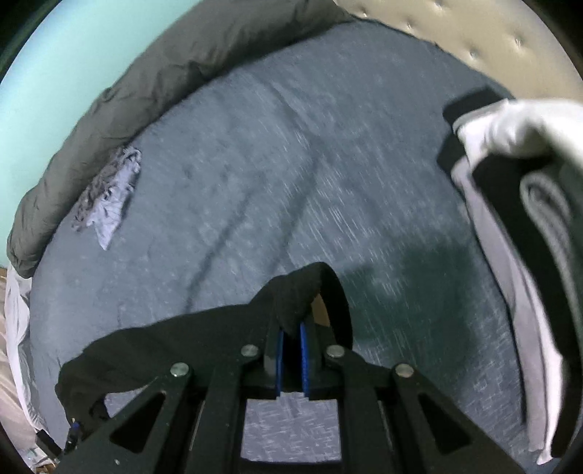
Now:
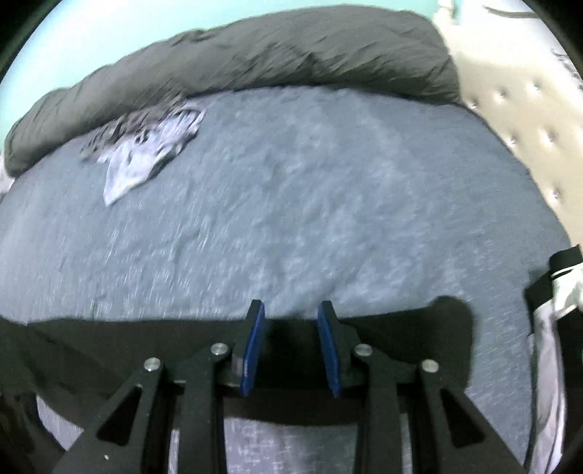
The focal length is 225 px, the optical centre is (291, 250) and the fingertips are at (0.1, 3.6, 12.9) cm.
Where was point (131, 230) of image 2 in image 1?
[124, 256]
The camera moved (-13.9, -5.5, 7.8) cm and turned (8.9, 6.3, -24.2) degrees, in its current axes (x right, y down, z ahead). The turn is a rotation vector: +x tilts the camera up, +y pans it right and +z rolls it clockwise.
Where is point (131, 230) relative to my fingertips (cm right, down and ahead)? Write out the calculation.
Same point in image 1: (124, 256)
Lens distortion: too large to triangulate
Estimated depth ≈ 23.6 cm
Right of the camera ≈ -20.7 cm
Down from the camera ≈ -2.6 cm
Offset = (right, down, depth) − fingertips = (-20.7, -2.6, 23.6) − (0.1, 3.6, 12.9) = (-20.8, -6.2, 10.7) cm
Would closing now pinch that exact spot? no
